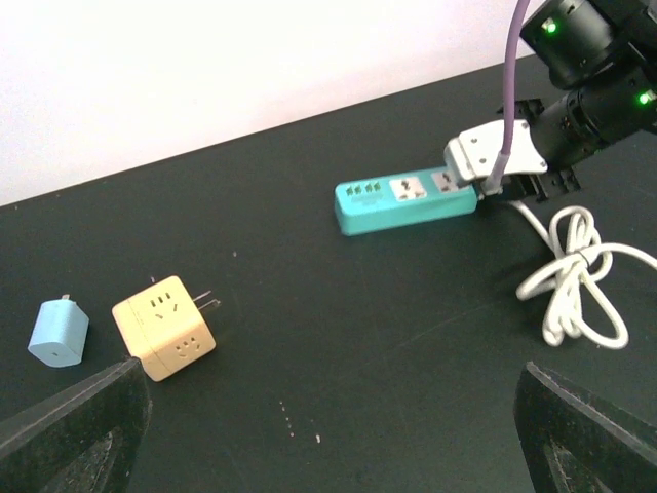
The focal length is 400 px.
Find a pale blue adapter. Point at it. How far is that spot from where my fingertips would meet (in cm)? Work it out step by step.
Where the fingertips would meet: at (332, 388), depth ≈ 9.6 cm
Pale blue adapter: at (58, 331), depth ≈ 32.5 cm
Forward = object depth − fingertip depth = 32.5 − 9.6 = 22.9 cm
Right of the fingertips ≈ -22.2 cm
Down from the fingertips ≈ 3.3 cm
Distance = √(forward² + right² + down²) = √(22.9² + (-22.2)² + 3.3²) = 32.1 cm
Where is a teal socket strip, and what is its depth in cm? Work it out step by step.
Position in the image: (400, 200)
Opposite edges: (400, 174), (409, 224)
Size in pixels = √((409 − 400)² + (224 − 174)²) = 51 px
True size ≈ 5.5 cm
Distance = focal length × true size / size in pixels = 400 × 5.5 / 51 = 43.1 cm
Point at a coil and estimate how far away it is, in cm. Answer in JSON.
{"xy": [575, 271], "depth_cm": 35.8}
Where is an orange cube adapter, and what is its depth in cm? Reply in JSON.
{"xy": [165, 327], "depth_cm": 31.0}
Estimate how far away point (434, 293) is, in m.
0.392
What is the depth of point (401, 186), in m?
0.428
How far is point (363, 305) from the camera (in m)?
0.384
